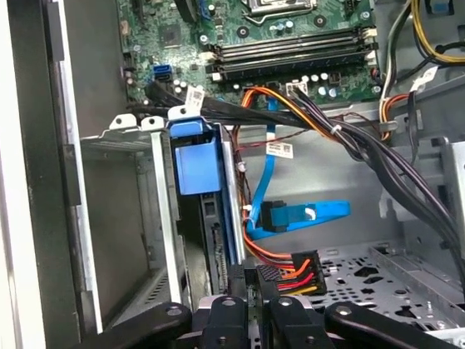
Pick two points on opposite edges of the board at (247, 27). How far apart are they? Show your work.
Actual size ≈ 24.0 cm
Endpoints: (120, 27), (368, 27)
Size in the image = 368 − 120 = 248 px
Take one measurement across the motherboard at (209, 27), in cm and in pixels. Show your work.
Actual size ≈ 24.3 cm
Endpoints: (120, 27), (373, 27)
Size in the image = 373 − 120 = 253 px
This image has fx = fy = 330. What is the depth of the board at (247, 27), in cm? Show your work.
Depth = focal length × actual size ÷ size in the image = 330 × 24.0 ÷ 248 = 31.9 cm
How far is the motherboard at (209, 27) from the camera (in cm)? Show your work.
Depth = focal length × actual size ÷ size in the image = 330 × 24.3 ÷ 253 = 31.7 cm
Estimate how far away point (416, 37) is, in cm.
29.1
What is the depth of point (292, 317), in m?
0.100
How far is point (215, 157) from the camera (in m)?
0.179
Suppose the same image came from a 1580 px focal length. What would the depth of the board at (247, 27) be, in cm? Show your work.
Depth = focal length × actual size ÷ size in the image = 1580 × 24.0 ÷ 248 = 152.9 cm
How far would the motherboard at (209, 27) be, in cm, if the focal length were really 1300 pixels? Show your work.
Depth = focal length × actual size ÷ size in the image = 1300 × 24.3 ÷ 253 = 124.9 cm
